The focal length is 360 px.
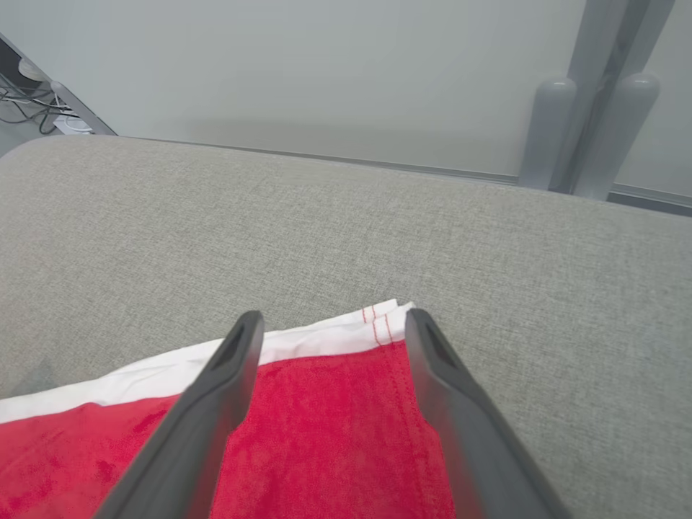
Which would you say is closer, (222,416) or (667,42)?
(222,416)

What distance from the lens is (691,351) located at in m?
0.14

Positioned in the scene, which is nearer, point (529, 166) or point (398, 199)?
point (398, 199)

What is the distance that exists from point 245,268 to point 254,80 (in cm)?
41.3

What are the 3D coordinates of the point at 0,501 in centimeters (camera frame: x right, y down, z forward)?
(-15.8, 11.0, 13.8)

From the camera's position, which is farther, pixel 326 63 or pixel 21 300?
pixel 326 63

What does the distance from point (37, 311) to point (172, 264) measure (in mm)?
120

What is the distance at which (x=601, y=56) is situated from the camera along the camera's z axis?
14.10 inches

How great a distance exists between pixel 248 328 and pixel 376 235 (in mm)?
130

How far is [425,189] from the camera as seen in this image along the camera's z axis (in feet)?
0.74

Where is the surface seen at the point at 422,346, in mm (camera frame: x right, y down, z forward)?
(20, 23, 93)

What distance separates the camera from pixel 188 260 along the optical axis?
0.24 m

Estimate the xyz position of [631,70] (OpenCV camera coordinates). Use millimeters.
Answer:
(280, -186, 362)

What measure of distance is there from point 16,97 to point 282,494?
62.16 inches

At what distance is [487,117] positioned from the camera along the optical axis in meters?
0.45

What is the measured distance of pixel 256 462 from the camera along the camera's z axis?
0.460 feet

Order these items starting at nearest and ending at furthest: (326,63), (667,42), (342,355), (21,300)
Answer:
(342,355) < (21,300) < (667,42) < (326,63)

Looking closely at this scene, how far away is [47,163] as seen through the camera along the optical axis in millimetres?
355

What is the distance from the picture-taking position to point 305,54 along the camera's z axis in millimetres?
463

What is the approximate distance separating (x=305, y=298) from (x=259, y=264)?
0.04 m

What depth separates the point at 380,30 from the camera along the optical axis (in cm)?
40.6

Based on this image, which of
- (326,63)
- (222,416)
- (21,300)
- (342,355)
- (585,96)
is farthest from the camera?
(326,63)

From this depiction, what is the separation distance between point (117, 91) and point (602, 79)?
2.440ft
